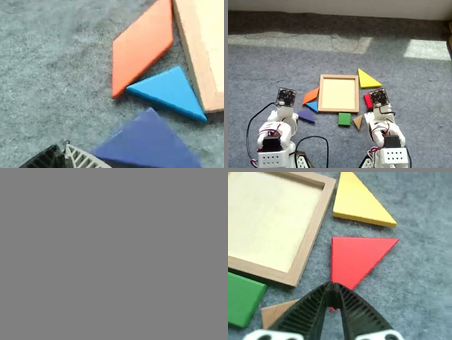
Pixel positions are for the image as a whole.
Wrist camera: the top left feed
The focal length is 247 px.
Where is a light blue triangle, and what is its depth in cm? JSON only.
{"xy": [168, 93], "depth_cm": 14.3}
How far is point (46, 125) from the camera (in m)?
0.159
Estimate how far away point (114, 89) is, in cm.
15.0
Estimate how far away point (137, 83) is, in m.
0.148
